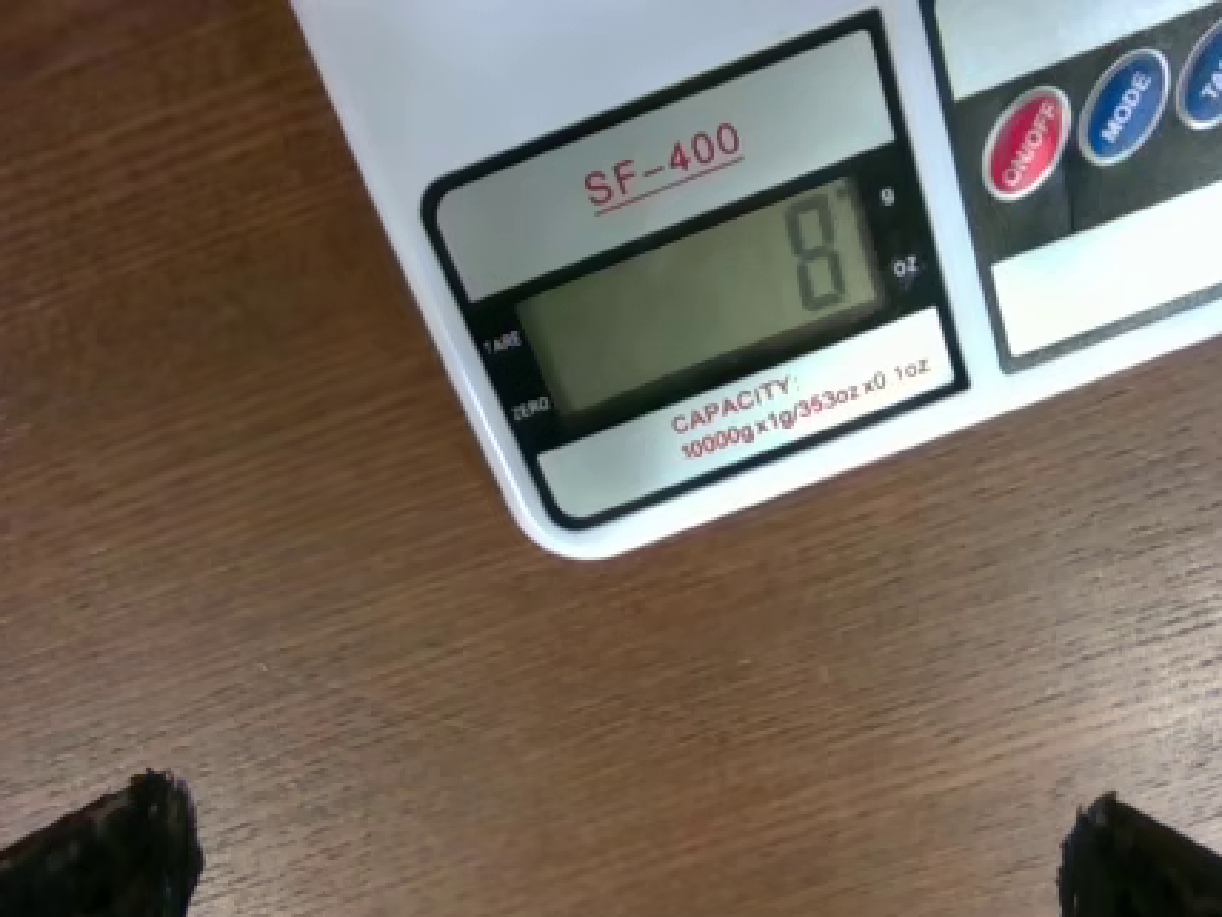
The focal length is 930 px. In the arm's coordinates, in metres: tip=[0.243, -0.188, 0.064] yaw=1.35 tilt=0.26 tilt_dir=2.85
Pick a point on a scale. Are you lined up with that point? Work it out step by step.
Scale: pixel (795, 227)
Going straight down, the gripper lands at: (634, 620)
Gap right in the image ≈ 0.022 m
Gap up in the image ≈ 0.066 m
Image right, in the arm's axes = (cos(yaw), sin(yaw)) = (cos(1.35), sin(1.35)) = (0.219, 0.976)
Image up, in the arm's axes = (-sin(yaw), cos(yaw)) = (-0.976, 0.219)
Move = gap right × image right + gap up × image up = 0.022 × (0.219, 0.976) + 0.066 × (-0.976, 0.219) = (-0.060, 0.036) m
Goal = tip + move = (0.243, -0.188) + (-0.060, 0.036) = (0.183, -0.152) m
Length of the move = √((-0.060)² + 0.036²) = 0.070 m
Lined up (within 0.02 m)? 0.070 ≥ 0.02, so no
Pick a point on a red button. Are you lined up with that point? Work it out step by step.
Red button: pixel (1029, 138)
Going straight down, the gripper lands at: (634, 620)
Gap right in the image ≈ 0.056 m
Gap up in the image ≈ 0.079 m
Image right, in the arm's axes = (cos(yaw), sin(yaw)) = (cos(1.35), sin(1.35)) = (0.219, 0.976)
Image up, in the arm's axes = (-sin(yaw), cos(yaw)) = (-0.976, 0.219)
Move = gap right × image right + gap up × image up = 0.056 × (0.219, 0.976) + 0.079 × (-0.976, 0.219) = (-0.065, 0.072) m
Goal = tip + move = (0.243, -0.188) + (-0.065, 0.072) = (0.178, -0.116) m
Length of the move = √((-0.065)² + 0.072²) = 0.097 m
Lined up (within 0.02 m)? 0.097 ≥ 0.02, so no
